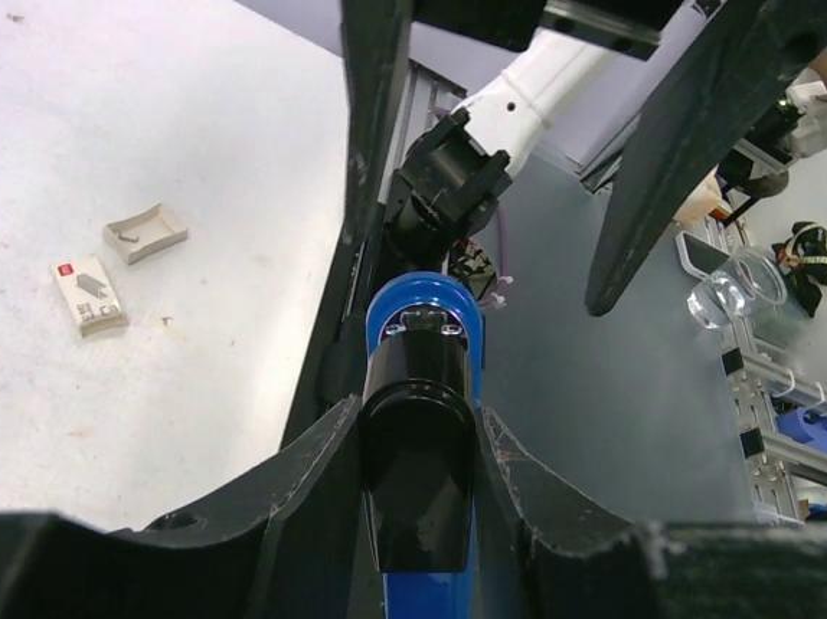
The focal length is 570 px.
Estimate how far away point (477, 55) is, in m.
0.71
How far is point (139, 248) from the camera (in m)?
0.42
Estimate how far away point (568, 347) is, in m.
0.62
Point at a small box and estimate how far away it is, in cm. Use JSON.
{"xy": [88, 292], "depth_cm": 38.4}
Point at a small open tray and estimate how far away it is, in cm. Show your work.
Location: (144, 231)
Edge pixels: (113, 247), (175, 220)
Size in the image = √((175 − 113)² + (247 − 220)²) = 68 px
Physical size ≈ 5.2 cm
Distance = focal length × physical size / size in the image = 570 × 5.2 / 68 = 43.6 cm
